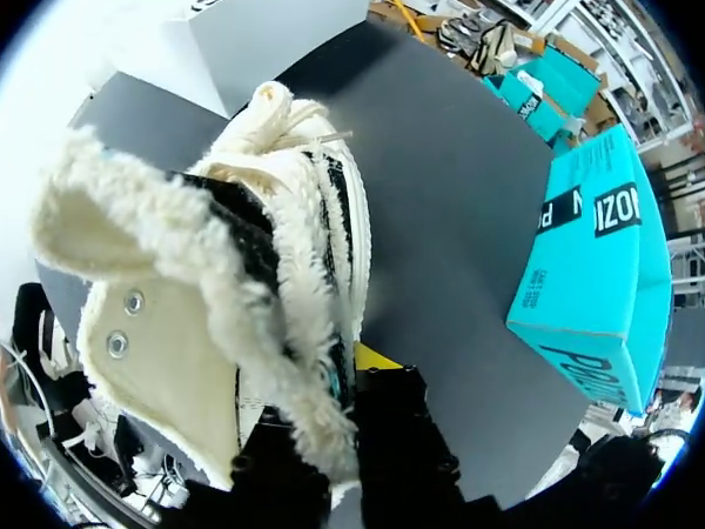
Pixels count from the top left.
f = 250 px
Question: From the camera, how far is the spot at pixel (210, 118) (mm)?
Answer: About 212 mm.

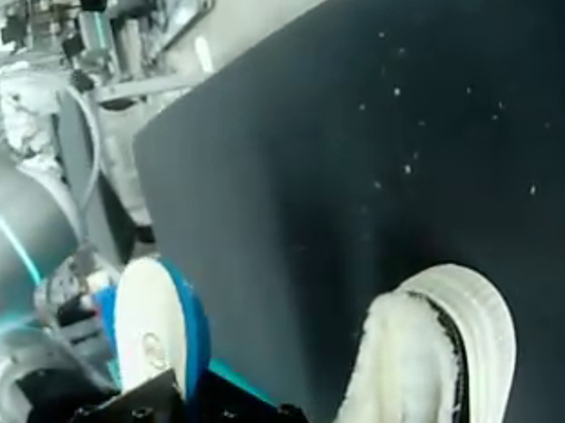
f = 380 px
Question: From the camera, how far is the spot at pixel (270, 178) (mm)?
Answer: About 321 mm.

